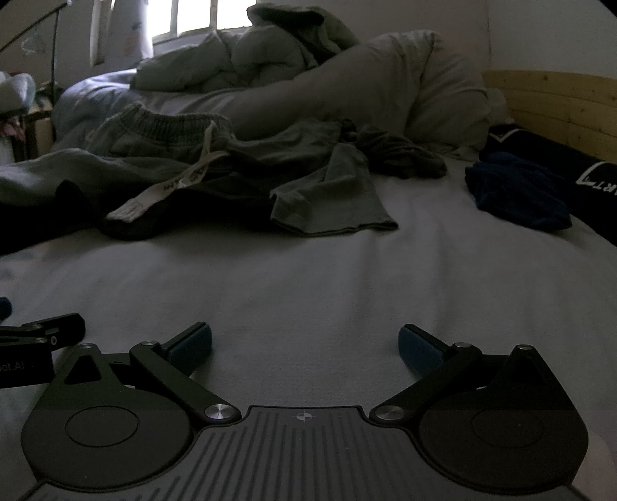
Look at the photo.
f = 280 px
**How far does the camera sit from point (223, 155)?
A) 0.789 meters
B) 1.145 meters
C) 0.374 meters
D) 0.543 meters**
C

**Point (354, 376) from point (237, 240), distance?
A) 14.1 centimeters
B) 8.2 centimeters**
A

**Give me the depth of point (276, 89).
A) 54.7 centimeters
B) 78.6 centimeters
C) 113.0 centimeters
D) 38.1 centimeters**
A

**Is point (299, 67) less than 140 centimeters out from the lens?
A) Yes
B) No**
A

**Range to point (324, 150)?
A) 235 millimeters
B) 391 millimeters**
B

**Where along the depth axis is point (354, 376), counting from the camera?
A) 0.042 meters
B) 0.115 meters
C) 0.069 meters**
B

